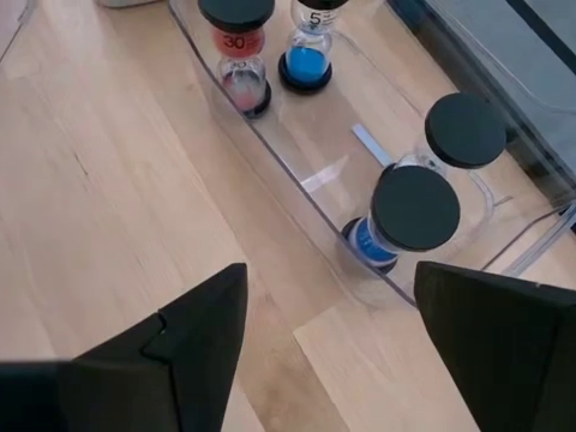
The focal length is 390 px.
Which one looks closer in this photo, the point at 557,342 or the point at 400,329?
the point at 557,342

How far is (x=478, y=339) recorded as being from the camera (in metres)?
0.076

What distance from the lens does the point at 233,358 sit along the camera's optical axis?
90mm

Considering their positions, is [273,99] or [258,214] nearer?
[258,214]

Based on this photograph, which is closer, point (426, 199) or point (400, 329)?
point (426, 199)

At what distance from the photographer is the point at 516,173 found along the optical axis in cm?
32.8

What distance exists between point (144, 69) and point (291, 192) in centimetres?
16.5

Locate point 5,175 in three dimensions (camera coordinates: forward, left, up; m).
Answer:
(0.295, 0.211, 0.030)

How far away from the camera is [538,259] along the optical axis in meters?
0.304

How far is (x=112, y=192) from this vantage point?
29.7 centimetres

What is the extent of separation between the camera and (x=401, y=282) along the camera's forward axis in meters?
0.292

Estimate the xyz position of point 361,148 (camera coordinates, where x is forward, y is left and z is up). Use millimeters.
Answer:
(324, -62, 56)

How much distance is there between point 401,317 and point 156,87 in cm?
26.9

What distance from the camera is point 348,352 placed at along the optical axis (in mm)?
274

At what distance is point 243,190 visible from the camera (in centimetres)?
30.5

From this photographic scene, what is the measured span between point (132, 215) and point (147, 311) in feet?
0.235

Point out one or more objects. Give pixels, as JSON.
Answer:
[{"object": "clear bin", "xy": [543, 132]}]

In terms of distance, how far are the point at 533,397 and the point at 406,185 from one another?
15.0 centimetres
